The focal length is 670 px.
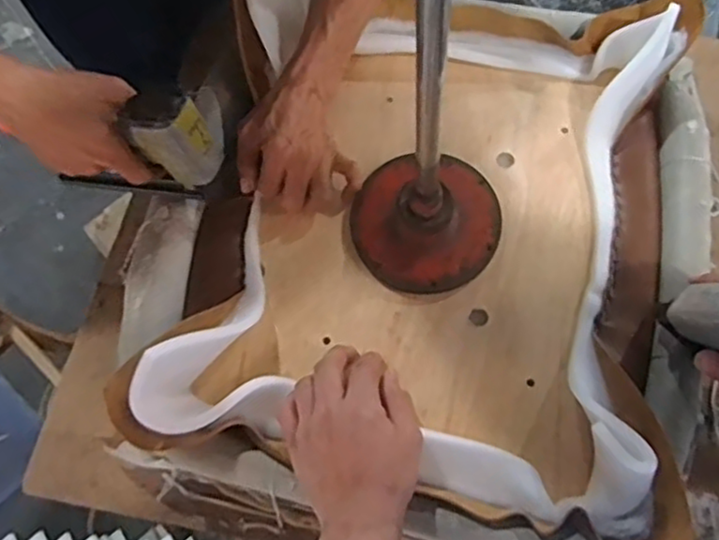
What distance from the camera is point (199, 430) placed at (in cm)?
59.3

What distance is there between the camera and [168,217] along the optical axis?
2.190 ft

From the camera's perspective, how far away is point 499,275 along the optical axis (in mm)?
643

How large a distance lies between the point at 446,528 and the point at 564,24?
0.513 m

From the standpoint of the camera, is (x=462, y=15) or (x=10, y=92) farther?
(x=462, y=15)

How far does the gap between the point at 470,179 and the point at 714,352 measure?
0.272 metres

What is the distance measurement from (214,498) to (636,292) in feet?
1.418

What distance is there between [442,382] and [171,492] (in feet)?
0.879

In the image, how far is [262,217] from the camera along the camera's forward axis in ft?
2.209

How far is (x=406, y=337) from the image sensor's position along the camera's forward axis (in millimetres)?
639

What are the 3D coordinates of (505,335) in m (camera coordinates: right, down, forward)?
(0.137, 0.059, 0.625)

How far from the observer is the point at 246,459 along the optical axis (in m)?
0.591

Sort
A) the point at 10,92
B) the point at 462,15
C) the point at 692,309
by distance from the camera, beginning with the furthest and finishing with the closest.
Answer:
1. the point at 462,15
2. the point at 10,92
3. the point at 692,309

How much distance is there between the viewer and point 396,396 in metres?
0.574

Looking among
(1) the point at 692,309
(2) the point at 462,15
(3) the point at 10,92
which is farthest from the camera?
(2) the point at 462,15

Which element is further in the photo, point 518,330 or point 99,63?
point 99,63

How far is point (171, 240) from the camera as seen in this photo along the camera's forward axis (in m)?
0.667

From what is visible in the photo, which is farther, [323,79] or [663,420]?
[323,79]

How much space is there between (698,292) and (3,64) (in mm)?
584

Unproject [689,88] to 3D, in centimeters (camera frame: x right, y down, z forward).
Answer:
(34.7, -19.0, 66.6)

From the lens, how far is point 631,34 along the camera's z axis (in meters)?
0.645

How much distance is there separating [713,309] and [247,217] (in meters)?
0.429

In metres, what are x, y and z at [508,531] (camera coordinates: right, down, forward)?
(0.122, 0.209, 0.560)
